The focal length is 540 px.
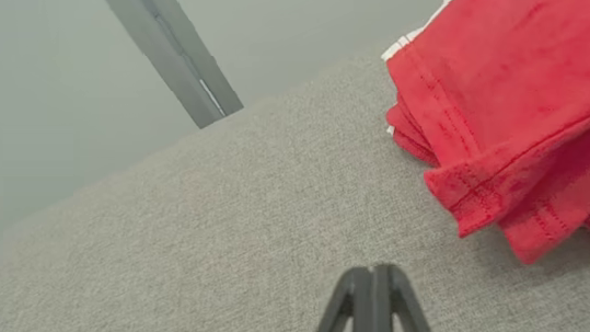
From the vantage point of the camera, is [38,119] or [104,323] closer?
[104,323]

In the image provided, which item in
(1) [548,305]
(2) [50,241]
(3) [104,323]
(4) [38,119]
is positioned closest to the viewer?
(1) [548,305]

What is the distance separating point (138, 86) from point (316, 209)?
508mm

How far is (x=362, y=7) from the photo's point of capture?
687 millimetres

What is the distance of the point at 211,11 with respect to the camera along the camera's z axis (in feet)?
2.243

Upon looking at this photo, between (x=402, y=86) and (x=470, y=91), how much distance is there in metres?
0.046

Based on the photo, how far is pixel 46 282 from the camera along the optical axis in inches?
14.03

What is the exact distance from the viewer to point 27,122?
2.402 feet

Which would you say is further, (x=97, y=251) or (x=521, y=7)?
(x=97, y=251)

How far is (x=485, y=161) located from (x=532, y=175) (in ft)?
0.051

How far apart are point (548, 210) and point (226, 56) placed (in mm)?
591

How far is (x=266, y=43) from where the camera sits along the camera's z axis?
2.318ft

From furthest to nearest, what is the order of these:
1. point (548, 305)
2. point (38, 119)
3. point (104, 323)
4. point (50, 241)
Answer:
1. point (38, 119)
2. point (50, 241)
3. point (104, 323)
4. point (548, 305)

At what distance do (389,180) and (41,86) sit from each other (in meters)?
0.582

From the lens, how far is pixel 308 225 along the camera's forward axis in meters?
0.265

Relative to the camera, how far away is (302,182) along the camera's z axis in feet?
0.968

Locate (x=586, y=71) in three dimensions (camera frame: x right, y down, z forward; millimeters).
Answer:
(94, -31, 170)

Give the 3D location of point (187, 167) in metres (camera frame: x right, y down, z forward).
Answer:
(-0.075, 0.002, 0.390)

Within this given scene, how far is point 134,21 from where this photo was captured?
2.224 feet

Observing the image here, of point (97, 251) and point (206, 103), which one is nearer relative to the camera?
point (97, 251)

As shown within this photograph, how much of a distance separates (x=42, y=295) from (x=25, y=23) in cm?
43.3

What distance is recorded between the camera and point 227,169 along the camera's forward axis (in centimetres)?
35.2

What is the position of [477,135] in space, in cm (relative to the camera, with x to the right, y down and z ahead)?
(7.1, -1.2, 20.6)
